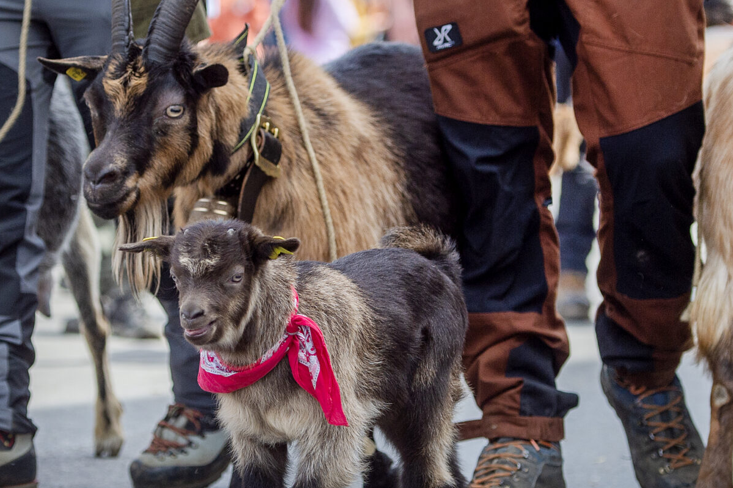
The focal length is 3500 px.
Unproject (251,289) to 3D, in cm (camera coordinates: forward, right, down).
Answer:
(766, -25, 10)

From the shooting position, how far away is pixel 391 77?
36.4 feet

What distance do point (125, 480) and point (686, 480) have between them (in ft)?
7.36

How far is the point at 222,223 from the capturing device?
7.66 meters

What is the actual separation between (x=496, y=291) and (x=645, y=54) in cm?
83

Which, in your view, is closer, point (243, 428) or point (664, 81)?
point (243, 428)

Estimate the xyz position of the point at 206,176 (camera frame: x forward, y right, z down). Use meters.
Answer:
(9.27, -0.43, -0.18)

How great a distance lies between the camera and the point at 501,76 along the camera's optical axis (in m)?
9.85

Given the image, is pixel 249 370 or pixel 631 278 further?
pixel 631 278

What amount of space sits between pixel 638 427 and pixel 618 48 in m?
1.17

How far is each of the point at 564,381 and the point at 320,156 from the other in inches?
218

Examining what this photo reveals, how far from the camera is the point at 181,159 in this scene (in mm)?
8974

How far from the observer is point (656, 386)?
10128mm

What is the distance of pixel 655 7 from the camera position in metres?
9.58

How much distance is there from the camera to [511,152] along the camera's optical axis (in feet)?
32.7

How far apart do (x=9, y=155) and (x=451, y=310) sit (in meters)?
2.32

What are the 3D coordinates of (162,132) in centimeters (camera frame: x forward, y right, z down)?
(886, -52, -28)

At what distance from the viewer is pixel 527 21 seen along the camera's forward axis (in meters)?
9.77

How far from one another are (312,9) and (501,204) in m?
13.1

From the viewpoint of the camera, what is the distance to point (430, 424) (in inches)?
330

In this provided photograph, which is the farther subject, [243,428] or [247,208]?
[247,208]
